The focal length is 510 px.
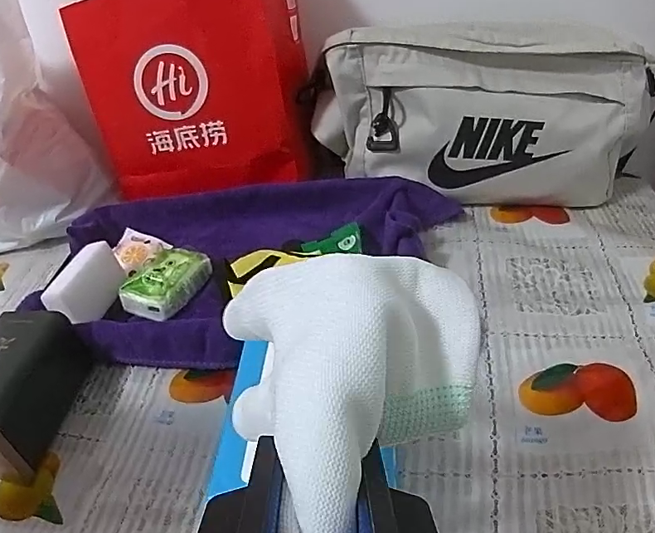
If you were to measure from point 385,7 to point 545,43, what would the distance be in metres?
0.20

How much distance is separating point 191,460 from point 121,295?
17.7 centimetres

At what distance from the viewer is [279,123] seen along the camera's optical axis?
1.681 feet

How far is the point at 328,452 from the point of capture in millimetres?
99

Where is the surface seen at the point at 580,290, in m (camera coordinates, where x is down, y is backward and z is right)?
(0.016, -0.391, 0.212)

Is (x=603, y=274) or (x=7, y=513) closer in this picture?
(x=7, y=513)

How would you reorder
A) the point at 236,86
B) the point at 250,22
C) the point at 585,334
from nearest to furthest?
the point at 585,334 → the point at 250,22 → the point at 236,86

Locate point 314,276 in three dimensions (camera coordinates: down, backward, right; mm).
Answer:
(3, -136, -3)

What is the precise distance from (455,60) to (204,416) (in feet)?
1.27

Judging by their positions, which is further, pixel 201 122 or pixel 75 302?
pixel 201 122

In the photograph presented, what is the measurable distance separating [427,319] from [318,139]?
43.8 cm

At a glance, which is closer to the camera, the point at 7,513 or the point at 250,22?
the point at 7,513

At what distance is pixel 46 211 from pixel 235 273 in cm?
30.1

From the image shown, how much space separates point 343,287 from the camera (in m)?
0.13

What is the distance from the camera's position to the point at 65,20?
465 millimetres

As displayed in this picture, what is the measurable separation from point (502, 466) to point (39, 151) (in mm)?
559

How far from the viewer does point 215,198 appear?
53.1 centimetres

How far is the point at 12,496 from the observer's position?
28.8 cm

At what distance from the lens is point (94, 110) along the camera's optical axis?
0.53m

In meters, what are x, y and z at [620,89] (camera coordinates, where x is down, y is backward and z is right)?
(-0.188, -0.439, 0.297)

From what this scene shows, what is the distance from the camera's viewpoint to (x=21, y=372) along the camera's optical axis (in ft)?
1.00

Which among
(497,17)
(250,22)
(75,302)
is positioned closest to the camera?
(75,302)

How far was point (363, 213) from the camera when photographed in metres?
0.48
